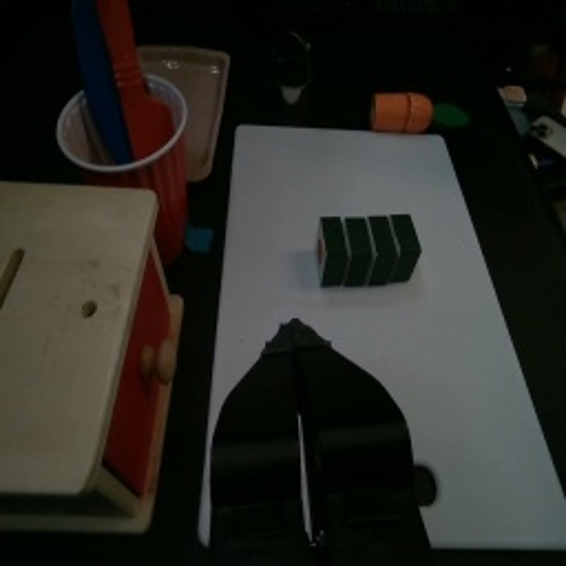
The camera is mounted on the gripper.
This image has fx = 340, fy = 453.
Input: Could you tell me how far apart the surface at (x=140, y=540) and the surface at (x=65, y=193) really are? Tell me briefly.
Output: Straight line: 7.7 inches.
Input: Does the surface at (x=228, y=155) lie farther from the camera than the surface at (x=71, y=381)? Write 1 for yes and 0 for no.
Output: 1
Input: Can you tell me whether the surface at (x=140, y=540) or the surface at (x=410, y=261) is closer to the camera? Answer in a sentence.
Output: The surface at (x=140, y=540) is nearer the lens.
Input: What is the depth value of the surface at (x=341, y=346)? Answer in a sentence.
Output: The depth is 12.3 inches.
Input: Range to the surface at (x=65, y=193)? Tell me briefly.
Output: Somewhere near 9.8 inches.
Input: Please report the distance between the lens and the surface at (x=118, y=235). Tell me briefly.
Output: Around 9.1 inches.
Input: Based on this photo, what's the distance between the surface at (x=228, y=155) and the surface at (x=410, y=261)? Tell me briefly.
Output: Somewhere around 9.9 inches.
